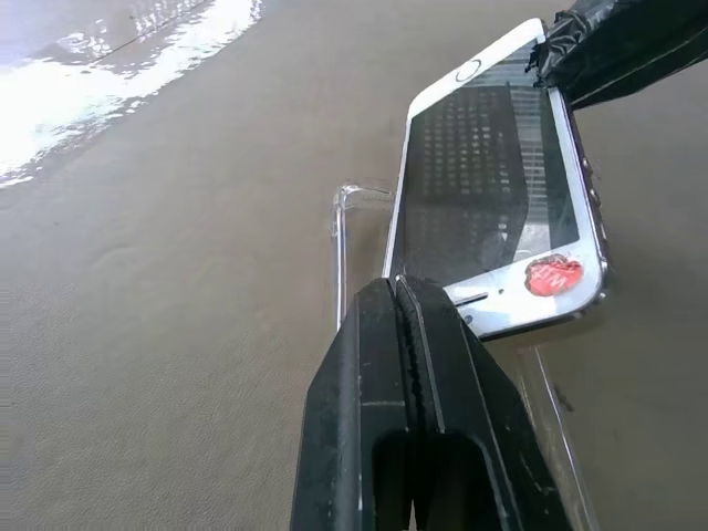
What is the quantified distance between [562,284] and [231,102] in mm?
156

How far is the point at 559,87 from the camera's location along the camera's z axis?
11.8cm

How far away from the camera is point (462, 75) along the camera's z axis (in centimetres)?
15.1

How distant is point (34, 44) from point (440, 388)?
0.778 feet

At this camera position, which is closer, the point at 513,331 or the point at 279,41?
the point at 513,331

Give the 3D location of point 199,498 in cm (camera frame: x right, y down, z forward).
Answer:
(-3.3, 5.0, 9.3)

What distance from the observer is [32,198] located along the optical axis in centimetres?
13.8

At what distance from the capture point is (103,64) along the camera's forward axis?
0.192m

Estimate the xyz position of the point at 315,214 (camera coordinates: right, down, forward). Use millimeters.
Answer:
(-13, -18, 151)

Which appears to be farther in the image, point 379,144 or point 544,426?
point 379,144

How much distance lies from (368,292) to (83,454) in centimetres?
7.3

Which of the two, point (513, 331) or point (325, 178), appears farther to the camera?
point (325, 178)

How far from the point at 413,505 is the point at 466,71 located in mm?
139

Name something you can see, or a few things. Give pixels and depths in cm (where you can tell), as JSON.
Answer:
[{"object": "black screen", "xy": [492, 194], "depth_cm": 11.7}, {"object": "clear plastic phone case", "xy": [345, 249]}]

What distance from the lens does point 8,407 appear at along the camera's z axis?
0.323 ft

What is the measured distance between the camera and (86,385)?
0.105 m

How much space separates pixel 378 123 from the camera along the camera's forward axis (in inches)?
7.42

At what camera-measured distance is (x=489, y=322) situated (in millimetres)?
93
